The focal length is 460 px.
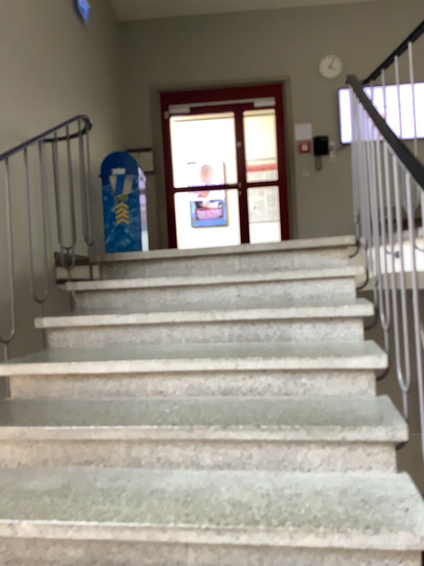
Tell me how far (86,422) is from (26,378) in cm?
49

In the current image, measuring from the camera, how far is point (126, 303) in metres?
2.42

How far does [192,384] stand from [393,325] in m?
0.82

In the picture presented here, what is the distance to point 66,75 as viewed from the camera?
3922 mm

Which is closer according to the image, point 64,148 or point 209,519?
point 209,519

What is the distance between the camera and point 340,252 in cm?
262

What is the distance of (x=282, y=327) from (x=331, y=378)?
38 centimetres

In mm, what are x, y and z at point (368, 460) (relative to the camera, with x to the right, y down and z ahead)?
(504, 585, 1479)

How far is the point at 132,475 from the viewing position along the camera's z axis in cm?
151

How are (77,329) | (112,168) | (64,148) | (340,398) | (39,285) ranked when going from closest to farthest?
(340,398)
(77,329)
(39,285)
(64,148)
(112,168)

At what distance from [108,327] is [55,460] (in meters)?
0.71

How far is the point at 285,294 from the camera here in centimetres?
233

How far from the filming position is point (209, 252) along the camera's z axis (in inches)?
105

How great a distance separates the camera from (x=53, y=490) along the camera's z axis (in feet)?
4.72

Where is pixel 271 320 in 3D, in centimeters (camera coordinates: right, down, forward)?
(28, 20, 214)

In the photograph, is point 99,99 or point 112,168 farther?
point 99,99

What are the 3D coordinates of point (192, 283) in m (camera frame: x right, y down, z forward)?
(-0.10, 0.03, 2.47)

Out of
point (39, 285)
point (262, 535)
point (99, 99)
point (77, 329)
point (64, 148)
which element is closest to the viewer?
point (262, 535)

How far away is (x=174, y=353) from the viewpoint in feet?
6.46

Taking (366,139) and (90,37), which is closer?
(366,139)

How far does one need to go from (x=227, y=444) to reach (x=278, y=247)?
4.52 feet

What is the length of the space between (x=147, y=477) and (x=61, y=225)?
2401 mm

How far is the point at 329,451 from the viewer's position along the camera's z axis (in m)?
1.51
